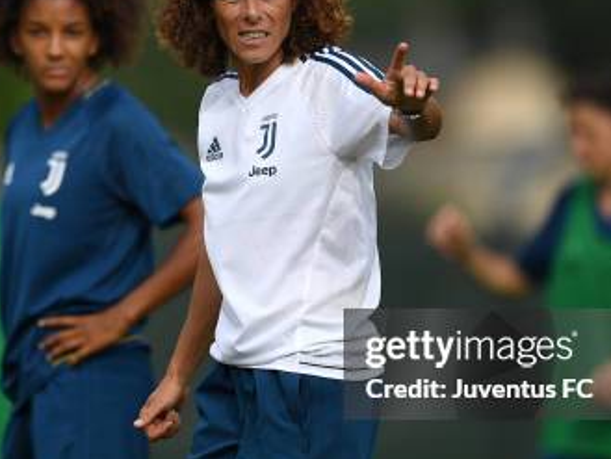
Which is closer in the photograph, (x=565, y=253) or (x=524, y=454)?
(x=565, y=253)

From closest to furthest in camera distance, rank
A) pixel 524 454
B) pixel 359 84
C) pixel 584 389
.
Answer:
pixel 359 84, pixel 584 389, pixel 524 454

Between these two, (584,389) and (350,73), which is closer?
(350,73)

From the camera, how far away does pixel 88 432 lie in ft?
50.1

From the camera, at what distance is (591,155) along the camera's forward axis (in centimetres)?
2044

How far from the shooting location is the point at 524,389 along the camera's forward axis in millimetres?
15235

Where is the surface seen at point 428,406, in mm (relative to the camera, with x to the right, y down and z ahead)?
(350, 504, 14809)

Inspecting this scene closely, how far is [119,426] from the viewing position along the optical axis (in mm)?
15368

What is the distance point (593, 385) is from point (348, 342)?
458 centimetres

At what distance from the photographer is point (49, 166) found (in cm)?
1557

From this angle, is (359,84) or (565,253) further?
(565,253)

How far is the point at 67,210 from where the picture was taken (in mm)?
15438

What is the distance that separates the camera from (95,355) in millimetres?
15423

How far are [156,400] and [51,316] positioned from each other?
1.22m

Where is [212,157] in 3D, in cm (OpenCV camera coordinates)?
(-25, -20, 1422)

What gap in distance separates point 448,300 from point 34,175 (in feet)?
50.9

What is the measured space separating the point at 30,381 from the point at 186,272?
609mm

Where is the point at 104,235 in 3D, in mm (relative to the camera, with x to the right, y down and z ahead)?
(-602, 17, 15541)

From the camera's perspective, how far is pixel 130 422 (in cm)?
1542

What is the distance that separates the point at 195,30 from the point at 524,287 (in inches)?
268

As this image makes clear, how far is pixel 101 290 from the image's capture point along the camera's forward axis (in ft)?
50.9

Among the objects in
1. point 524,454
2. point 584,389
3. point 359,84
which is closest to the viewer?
point 359,84

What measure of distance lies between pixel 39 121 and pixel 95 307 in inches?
33.0
